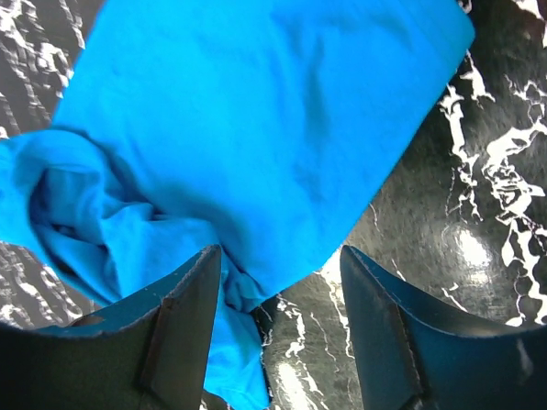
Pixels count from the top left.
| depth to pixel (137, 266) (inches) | 9.8 |
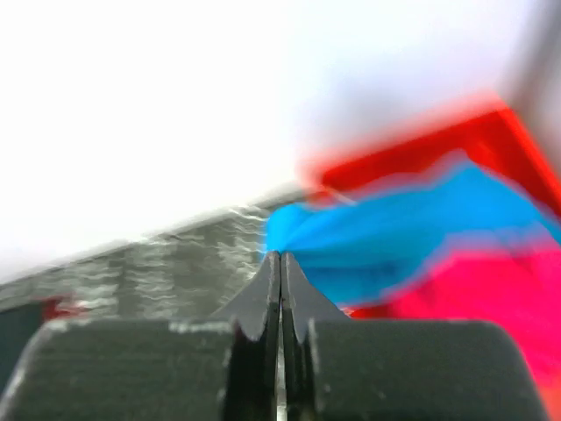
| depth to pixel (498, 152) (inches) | 20.7 |
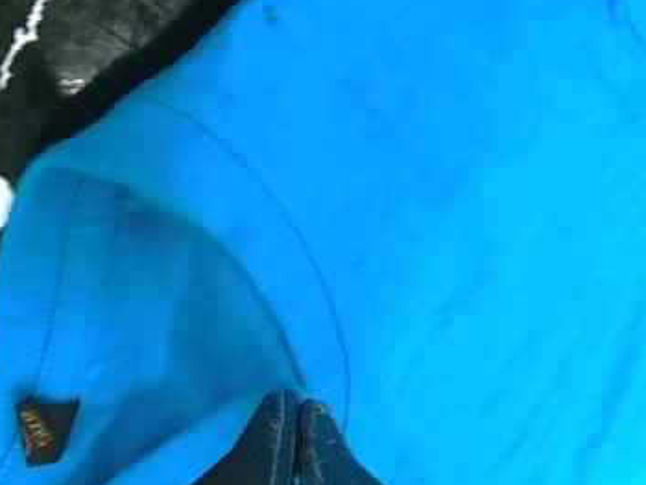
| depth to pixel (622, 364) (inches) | 10.7 |
